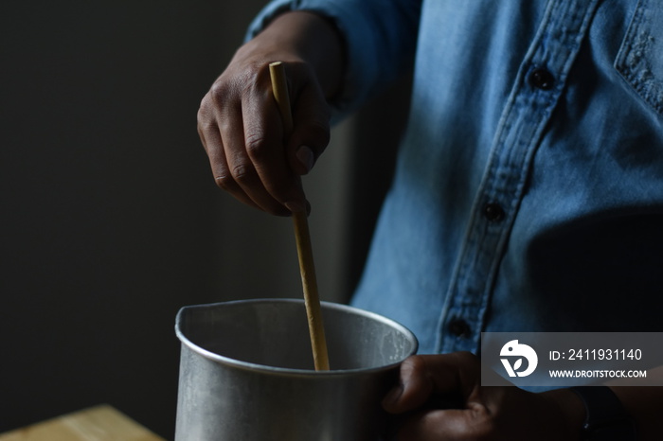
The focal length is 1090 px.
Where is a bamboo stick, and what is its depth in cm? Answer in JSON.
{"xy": [303, 235], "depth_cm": 69.3}
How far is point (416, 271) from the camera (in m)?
0.96
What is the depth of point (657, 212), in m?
0.80
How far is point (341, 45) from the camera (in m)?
0.96
